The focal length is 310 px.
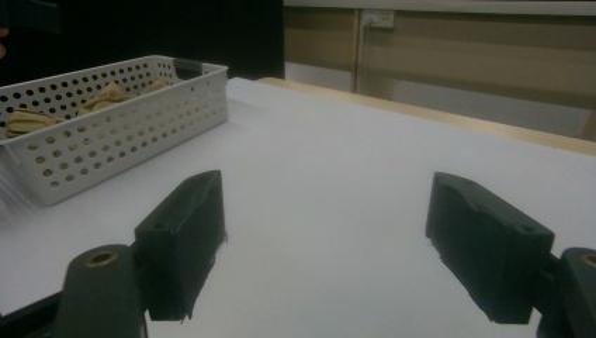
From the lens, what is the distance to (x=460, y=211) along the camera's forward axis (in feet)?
0.26

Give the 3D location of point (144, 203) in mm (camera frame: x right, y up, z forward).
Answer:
(-164, -37, 324)

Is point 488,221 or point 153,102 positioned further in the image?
point 153,102

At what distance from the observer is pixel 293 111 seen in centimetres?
51.7

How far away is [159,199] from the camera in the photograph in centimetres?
32.9

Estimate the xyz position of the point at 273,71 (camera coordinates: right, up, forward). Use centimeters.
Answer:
(-10.1, 40.7, 127.4)

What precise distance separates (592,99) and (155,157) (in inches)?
70.87

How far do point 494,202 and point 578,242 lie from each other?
10.57 inches

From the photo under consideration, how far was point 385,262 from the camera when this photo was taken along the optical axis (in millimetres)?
248

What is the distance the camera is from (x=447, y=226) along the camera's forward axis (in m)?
0.09

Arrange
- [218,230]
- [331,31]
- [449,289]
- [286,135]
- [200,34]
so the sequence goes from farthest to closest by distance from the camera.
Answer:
[331,31], [200,34], [286,135], [449,289], [218,230]

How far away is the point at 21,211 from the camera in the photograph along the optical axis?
0.32 metres

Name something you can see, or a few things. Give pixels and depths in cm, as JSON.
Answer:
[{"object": "cloth", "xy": [106, 96], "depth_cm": 49.3}, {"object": "basket", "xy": [120, 120], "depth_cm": 35.5}]

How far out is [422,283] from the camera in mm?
230

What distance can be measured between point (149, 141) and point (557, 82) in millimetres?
1742

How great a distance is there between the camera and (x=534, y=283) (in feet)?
0.21

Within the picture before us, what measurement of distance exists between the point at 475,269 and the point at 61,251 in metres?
0.33

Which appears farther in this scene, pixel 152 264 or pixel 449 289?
pixel 449 289
